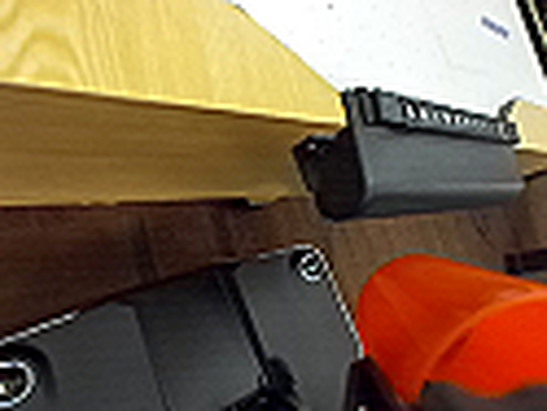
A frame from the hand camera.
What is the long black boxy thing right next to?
It is next to the edge of the light wooden surface.
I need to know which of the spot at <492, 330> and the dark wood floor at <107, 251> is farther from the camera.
dark wood floor
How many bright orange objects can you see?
There is one bright orange object.
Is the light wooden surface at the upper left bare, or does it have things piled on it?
The part of the wooden surface in view is bare.
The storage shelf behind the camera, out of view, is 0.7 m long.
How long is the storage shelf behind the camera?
The storage shelf is 0.7 m long.
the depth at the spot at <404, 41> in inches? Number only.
13.1
